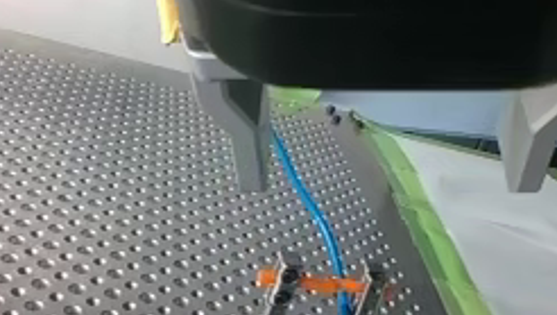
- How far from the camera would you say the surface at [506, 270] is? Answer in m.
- 0.601 metres
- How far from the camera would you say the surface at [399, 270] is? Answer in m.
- 0.537 metres
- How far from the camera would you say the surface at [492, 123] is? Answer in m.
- 0.942 metres
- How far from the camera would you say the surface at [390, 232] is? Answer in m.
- 0.593 metres
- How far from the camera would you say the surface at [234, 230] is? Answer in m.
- 0.528 metres
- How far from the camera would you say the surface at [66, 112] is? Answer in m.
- 0.627 metres
